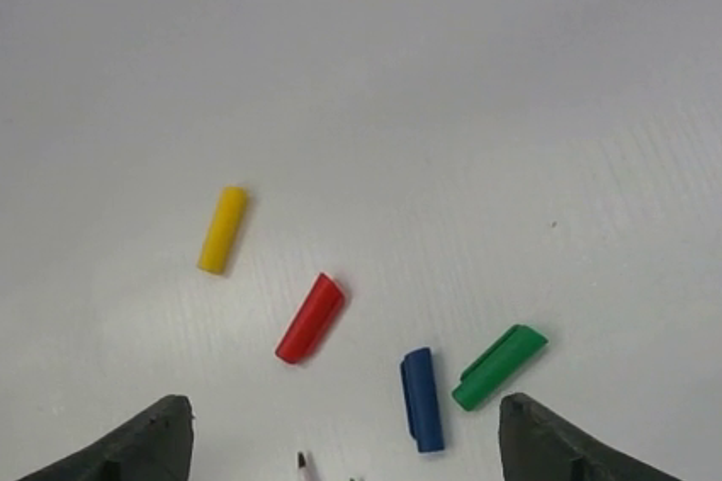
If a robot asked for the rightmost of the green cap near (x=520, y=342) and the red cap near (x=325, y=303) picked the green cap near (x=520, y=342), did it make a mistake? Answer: No.
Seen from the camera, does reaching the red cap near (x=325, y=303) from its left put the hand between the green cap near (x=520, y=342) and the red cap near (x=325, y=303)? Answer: No.
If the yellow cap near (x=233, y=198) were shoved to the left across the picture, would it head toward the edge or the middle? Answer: The edge.
